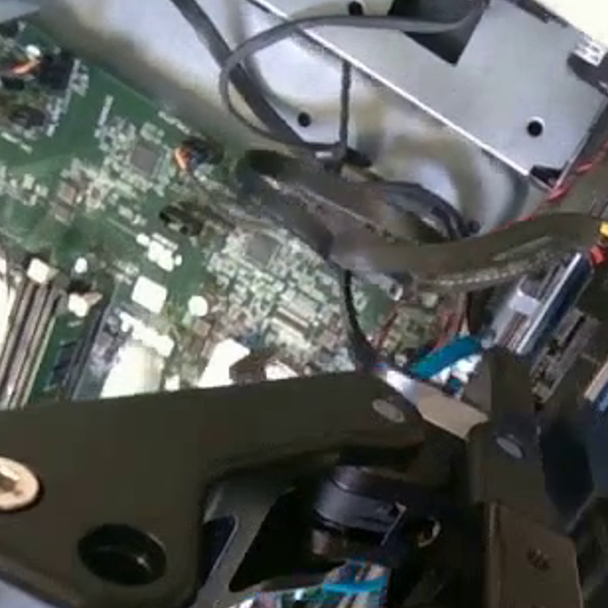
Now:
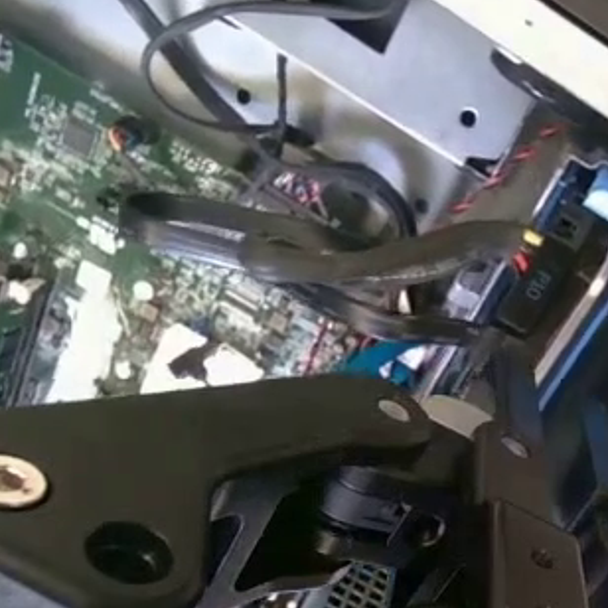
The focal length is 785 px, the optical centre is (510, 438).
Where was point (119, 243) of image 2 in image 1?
[176, 260]
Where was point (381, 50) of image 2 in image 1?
[454, 61]
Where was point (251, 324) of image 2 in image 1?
[301, 341]
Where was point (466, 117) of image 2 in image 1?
[533, 127]
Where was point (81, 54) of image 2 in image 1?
[152, 78]
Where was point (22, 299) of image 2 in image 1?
[81, 312]
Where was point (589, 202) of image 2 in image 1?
out of view
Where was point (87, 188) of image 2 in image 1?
[150, 206]
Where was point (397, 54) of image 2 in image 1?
[470, 65]
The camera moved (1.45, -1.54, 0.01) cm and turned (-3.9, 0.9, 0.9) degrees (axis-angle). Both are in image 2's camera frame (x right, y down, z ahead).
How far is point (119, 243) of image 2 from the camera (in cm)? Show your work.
Same point in image 1: (176, 260)
Lens distortion: small
Without the rotation = (176, 260) rotated by (3.9, -0.9, -0.9) degrees = (152, 207)
Shift in y = 207 - 243 = -36 px
Pixels from centre = 207 - 438 = -231 px
Depth = (focal length * move down - pixels from centre * move ahead) / shift = (785 * (-1.54) - (-231) * 0.01) / (-36) = (-1208.9 - (-2.31)) / (-36) = -1206.59 / (-36) = 33.5 cm
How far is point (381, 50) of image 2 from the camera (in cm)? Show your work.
Same point in image 1: (454, 61)
Lens distortion: small
Without the rotation = (454, 61) rotated by (3.9, -0.9, -0.9) degrees = (433, -7)
Shift in y = -7 - 50 = -57 px
Pixels from centre = -7 - 438 = -445 px
Depth = (focal length * move down - pixels from centre * move ahead) / shift = (785 * (-1.54) - (-445) * 0.01) / (-57) = (-1208.9 - (-4.45)) / (-57) = -1204.45 / (-57) = 21.1 cm
